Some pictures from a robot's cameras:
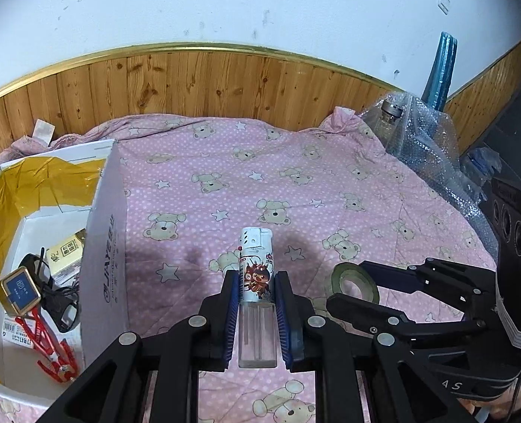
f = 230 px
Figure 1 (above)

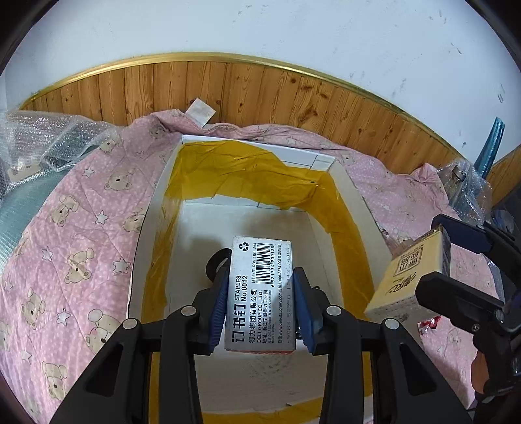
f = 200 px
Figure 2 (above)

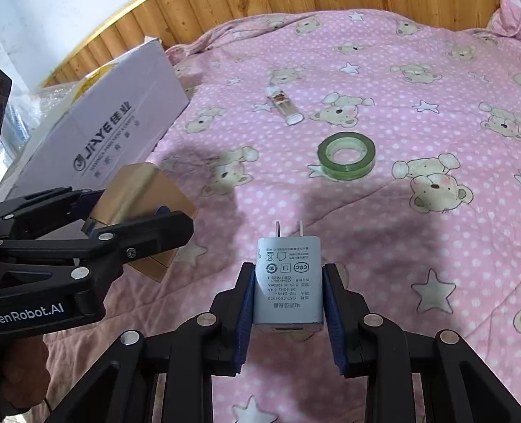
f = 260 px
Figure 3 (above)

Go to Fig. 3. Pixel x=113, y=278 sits 9.2 centimeters from the camera.
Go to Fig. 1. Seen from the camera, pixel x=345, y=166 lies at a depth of 53.8 centimeters.
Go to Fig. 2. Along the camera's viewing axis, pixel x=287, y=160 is 28.5 centimeters out.
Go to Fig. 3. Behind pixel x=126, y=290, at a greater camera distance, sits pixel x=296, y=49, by 16.4 centimeters.
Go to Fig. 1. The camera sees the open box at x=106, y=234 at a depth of 19.2 centimeters.
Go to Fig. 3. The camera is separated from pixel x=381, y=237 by 15.3 centimeters.
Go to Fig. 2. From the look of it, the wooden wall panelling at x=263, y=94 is 42.6 centimeters from the camera.
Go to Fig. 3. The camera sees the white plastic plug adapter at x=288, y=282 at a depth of 10.7 centimeters.
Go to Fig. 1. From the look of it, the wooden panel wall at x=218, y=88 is 48.8 centimeters from the camera.
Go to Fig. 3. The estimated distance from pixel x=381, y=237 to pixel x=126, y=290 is 20.9 centimeters.
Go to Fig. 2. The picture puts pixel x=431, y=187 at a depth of 57.7 centimeters.
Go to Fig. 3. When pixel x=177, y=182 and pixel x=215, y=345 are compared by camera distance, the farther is pixel x=177, y=182.
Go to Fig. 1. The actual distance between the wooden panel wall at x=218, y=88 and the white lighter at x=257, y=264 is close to 49.7 centimeters.
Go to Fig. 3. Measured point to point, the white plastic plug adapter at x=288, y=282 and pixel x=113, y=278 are 7.4 centimeters apart.
